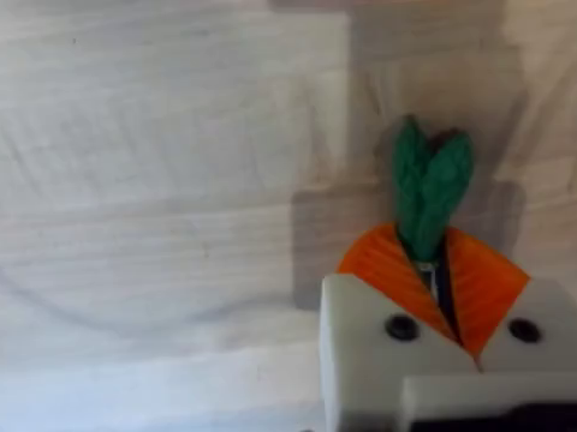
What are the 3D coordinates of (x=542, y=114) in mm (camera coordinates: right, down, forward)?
(105, -42, 177)

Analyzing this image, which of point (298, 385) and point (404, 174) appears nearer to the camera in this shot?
point (404, 174)

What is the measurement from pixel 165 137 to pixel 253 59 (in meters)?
0.048

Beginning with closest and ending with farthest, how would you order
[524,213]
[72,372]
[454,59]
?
1. [454,59]
2. [524,213]
3. [72,372]

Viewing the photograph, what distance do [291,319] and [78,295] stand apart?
0.104m

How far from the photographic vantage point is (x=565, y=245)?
204 mm

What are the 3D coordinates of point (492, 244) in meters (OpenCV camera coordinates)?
(0.097, 0.013, 0.204)

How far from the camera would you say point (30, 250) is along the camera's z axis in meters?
0.206

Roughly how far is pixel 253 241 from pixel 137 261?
0.055 m

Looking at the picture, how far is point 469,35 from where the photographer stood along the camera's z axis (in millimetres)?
164

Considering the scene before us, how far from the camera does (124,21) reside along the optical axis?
164mm

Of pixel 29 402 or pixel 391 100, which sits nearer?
pixel 391 100

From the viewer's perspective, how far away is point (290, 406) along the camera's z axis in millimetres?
252

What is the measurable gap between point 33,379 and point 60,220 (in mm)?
104

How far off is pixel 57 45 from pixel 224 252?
0.346ft

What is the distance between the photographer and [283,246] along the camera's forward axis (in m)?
0.205

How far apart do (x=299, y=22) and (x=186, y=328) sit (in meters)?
0.155

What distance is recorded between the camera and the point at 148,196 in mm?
194

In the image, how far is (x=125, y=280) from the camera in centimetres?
21.3

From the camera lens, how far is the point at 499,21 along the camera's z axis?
6.36 inches

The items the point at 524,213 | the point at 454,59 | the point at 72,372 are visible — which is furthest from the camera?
the point at 72,372

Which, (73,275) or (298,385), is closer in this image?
(73,275)

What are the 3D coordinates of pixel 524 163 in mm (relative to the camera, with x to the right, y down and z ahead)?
(103, -23, 186)
